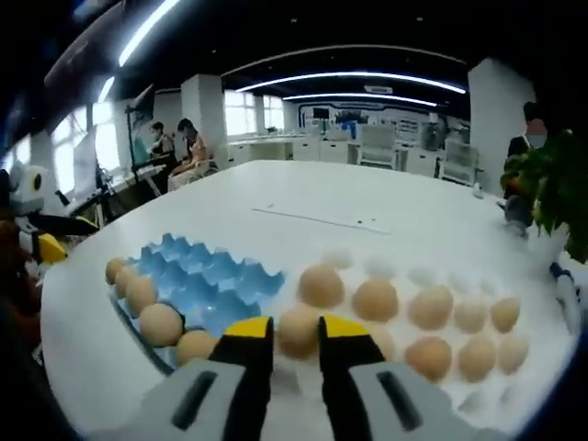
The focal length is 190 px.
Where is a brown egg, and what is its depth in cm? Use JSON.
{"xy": [322, 289], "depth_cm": 15.6}
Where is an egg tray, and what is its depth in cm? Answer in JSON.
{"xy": [215, 289], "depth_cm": 17.8}
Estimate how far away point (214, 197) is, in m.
0.520
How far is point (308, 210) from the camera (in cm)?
40.7
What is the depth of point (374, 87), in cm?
453.6
